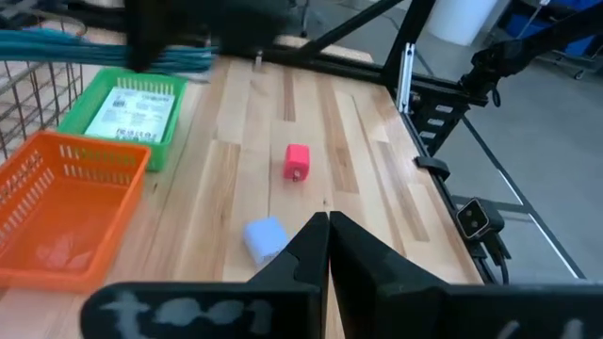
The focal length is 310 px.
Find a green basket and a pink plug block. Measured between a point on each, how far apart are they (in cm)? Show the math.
Green basket: pixel (111, 76), depth: about 42.3 cm
Pink plug block: pixel (296, 169), depth: about 41.8 cm
Offset in the image plane: about 28.9 cm
Depth offset = 42.3 - 41.8 = 0.5 cm
Total distance = sqrt(offset in the image plane^2 + depth offset^2) = sqrt(28.9^2 + 0.5^2) = 28.9 cm
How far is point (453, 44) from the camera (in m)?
4.506
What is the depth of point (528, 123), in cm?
309.6
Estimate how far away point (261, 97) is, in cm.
57.4
